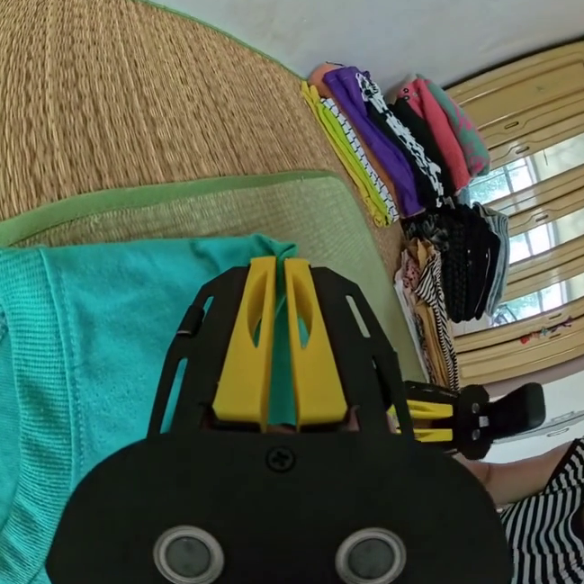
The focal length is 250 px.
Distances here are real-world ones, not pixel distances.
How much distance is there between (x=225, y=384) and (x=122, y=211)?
0.129 metres

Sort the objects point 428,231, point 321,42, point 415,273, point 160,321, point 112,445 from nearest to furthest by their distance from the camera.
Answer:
point 112,445
point 160,321
point 321,42
point 415,273
point 428,231

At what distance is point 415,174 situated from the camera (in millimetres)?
489

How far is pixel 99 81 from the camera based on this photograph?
11.3 cm

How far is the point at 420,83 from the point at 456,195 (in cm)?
44.6

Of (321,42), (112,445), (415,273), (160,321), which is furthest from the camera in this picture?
(415,273)

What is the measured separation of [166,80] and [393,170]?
0.479 metres

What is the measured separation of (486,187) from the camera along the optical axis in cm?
103.7

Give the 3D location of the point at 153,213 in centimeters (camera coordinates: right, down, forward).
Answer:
(-9.2, -5.1, 14.8)

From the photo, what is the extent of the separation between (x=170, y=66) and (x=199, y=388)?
0.287 metres

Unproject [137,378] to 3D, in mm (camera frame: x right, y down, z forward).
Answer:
(-77, 45, 110)

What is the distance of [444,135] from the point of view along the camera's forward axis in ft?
2.225

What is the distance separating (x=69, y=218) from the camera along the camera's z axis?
0.103 m

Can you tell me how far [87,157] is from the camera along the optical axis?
113 millimetres

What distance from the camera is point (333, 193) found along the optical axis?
405 mm

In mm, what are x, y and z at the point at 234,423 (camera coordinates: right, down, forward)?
(-16, 37, 65)

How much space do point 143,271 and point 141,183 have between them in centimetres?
7.0

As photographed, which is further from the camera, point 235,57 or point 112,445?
point 235,57

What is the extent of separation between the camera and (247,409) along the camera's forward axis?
6.5cm

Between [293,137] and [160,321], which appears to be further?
[293,137]

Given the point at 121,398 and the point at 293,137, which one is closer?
the point at 121,398

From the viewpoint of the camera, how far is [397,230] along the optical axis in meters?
0.766

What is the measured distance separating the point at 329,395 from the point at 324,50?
0.660 m
